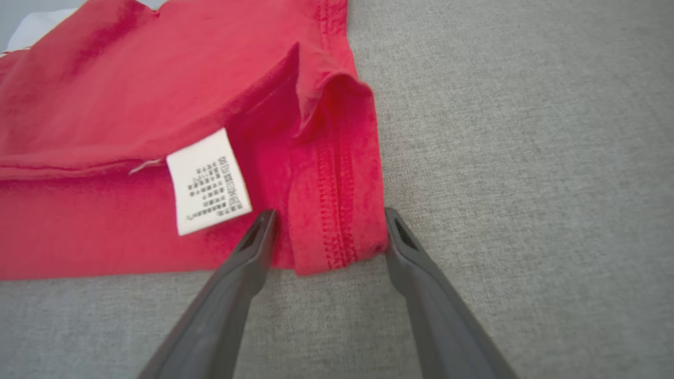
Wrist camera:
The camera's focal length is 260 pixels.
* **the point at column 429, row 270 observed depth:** 7.7 centimeters.
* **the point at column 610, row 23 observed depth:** 13.9 centimeters.
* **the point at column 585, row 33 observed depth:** 13.6 centimeters.
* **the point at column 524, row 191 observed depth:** 9.9 centimeters.
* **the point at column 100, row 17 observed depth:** 19.8 centimeters.
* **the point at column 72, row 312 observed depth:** 10.6 centimeters.
